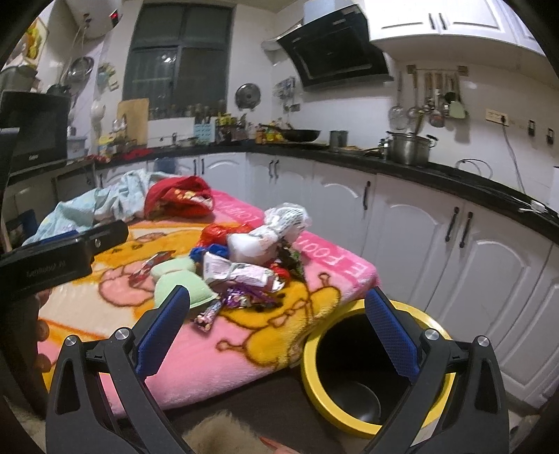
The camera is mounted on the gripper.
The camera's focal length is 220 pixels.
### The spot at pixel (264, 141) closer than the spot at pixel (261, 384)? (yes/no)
No

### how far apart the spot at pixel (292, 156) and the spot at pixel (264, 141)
~108cm

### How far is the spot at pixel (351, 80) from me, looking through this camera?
~124cm

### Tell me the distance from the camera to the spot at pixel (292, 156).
~125cm

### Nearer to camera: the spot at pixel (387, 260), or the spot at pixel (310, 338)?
The spot at pixel (310, 338)

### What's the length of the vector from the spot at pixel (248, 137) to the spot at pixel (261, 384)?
~224cm

